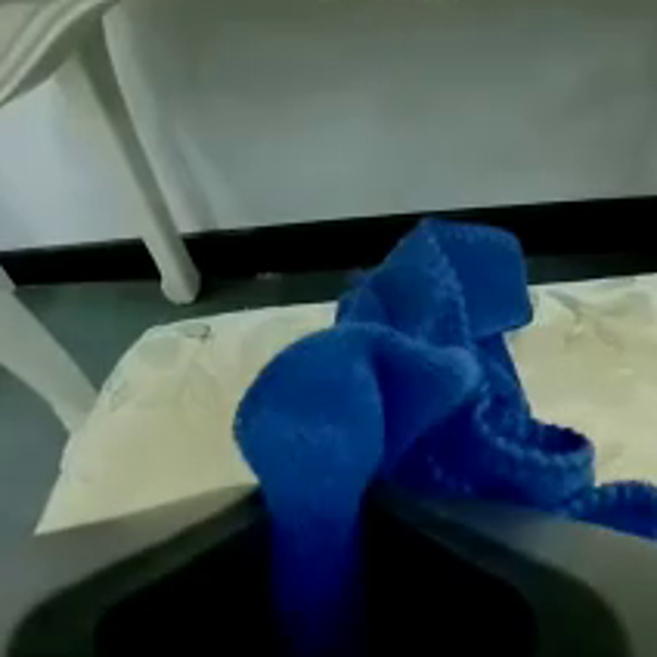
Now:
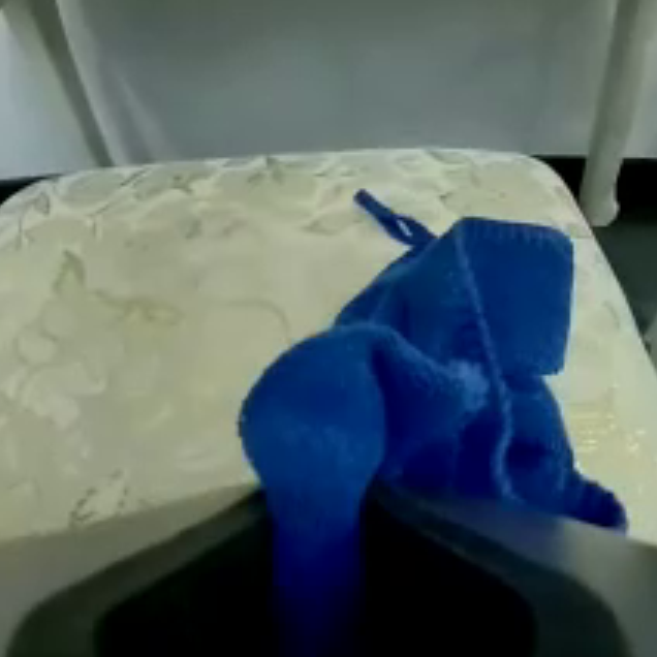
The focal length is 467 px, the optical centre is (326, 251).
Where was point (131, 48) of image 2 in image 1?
[194, 103]
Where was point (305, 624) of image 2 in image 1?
on the gripper
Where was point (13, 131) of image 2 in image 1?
[60, 198]
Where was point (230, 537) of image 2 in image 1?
on the gripper
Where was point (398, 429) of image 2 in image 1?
on the gripper
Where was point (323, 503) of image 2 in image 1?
on the gripper
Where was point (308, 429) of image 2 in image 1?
on the gripper
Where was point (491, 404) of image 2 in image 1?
on the gripper
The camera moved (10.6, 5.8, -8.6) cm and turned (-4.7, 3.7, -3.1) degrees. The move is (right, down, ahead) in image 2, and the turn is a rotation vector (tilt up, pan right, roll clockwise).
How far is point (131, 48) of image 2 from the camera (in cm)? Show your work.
Match in image 1: (194, 103)
Lens distortion: too large to triangulate
Estimated depth ≈ 75.3 cm
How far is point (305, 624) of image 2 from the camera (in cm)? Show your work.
Match in image 1: it moves with the camera, so can't triangulate
Estimated depth ≈ 8.6 cm
